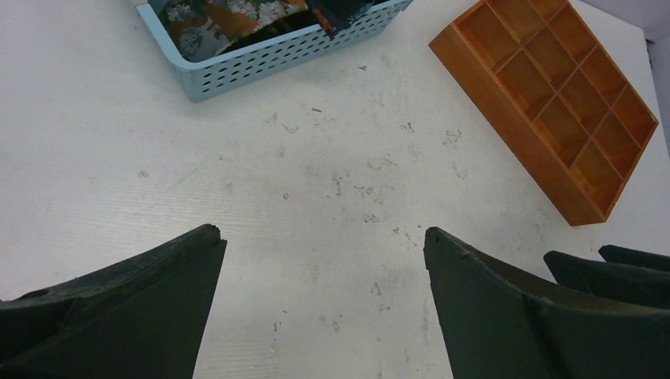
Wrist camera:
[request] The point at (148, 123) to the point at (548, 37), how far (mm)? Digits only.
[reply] 572
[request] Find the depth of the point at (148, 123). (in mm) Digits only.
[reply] 331
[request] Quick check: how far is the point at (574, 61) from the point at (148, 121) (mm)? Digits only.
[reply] 597
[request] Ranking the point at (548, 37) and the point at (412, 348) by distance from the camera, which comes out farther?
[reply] point at (548, 37)
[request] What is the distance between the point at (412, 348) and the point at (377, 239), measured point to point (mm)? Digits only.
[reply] 126
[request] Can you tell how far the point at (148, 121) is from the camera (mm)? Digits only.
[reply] 331
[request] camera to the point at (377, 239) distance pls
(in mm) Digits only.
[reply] 392
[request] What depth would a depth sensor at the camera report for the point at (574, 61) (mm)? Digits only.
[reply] 519
